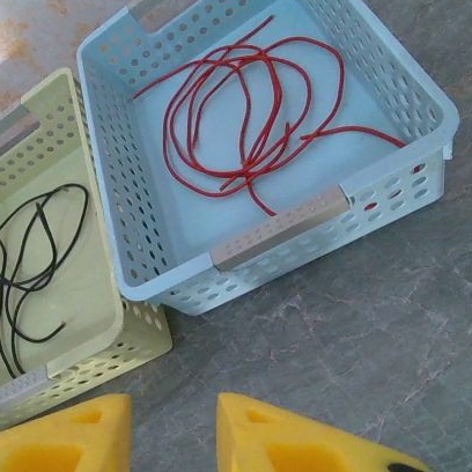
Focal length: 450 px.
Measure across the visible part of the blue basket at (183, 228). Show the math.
Real size ≈ 21.1 cm
Edge pixels: (100, 185), (398, 41)
Size in the image = √((398 - 100)² + (185 - 41)²) = 331 px
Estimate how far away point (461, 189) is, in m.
0.284
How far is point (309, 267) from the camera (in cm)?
31.6
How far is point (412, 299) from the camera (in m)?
0.274
